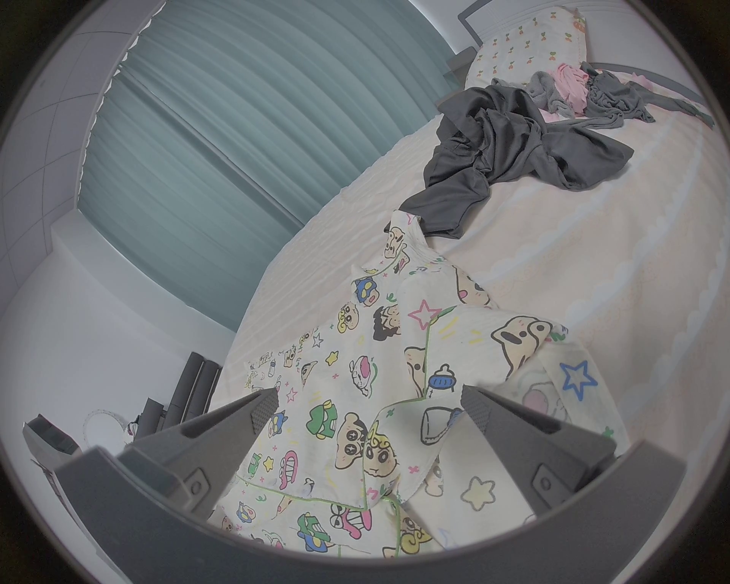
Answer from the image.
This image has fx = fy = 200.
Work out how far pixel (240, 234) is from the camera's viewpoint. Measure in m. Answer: That's 1.396 m.
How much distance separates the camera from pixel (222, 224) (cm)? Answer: 131.7 cm from the camera.
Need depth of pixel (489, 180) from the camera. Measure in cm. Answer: Around 22.7 cm.
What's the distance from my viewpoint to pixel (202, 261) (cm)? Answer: I'd estimate 150.4 cm.
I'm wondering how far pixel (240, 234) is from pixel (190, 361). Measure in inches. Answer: Looks like 56.5 in.
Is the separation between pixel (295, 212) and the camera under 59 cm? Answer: no
